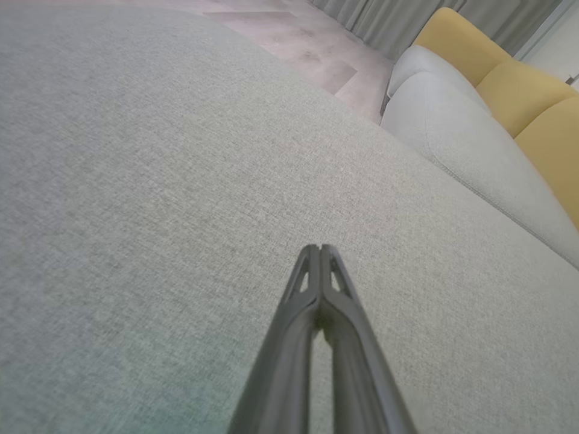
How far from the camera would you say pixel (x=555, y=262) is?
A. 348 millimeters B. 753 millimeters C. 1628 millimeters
A.
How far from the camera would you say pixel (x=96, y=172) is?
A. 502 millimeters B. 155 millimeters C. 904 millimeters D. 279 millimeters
B.
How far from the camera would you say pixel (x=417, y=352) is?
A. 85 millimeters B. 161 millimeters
B.
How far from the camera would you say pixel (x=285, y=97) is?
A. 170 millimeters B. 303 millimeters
B.
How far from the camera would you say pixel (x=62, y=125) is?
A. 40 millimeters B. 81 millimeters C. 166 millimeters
C.
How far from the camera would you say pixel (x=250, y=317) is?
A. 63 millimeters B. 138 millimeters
B.
